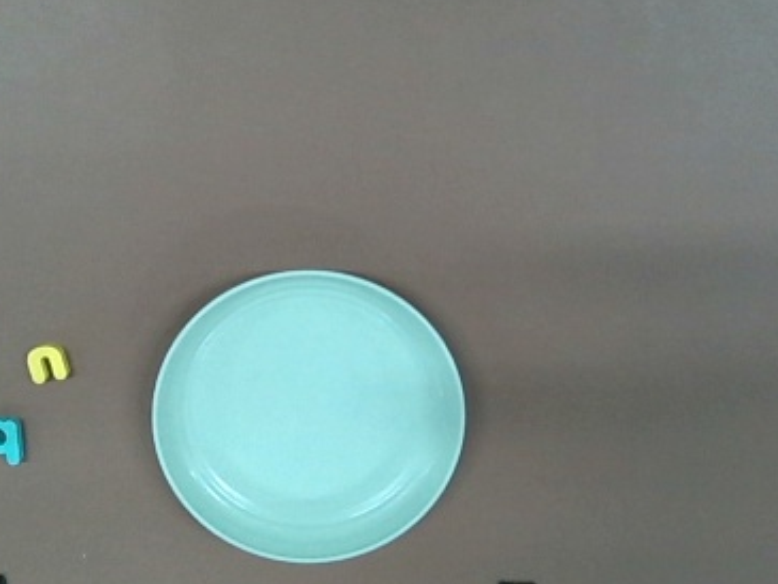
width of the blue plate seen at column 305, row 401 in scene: 20 cm
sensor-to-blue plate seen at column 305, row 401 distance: 54 cm
